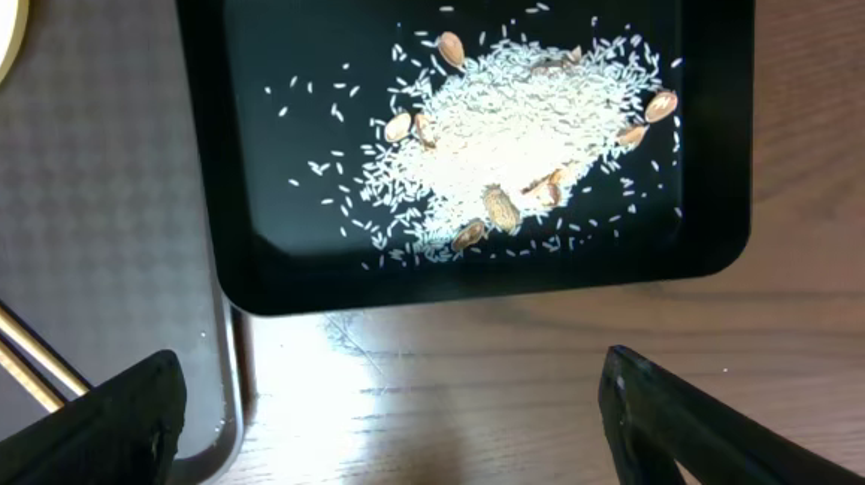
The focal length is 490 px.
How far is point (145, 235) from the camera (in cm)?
28.2
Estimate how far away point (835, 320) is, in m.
0.294
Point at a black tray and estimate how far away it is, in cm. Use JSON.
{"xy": [269, 35], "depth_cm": 26.5}
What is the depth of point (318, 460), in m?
0.308
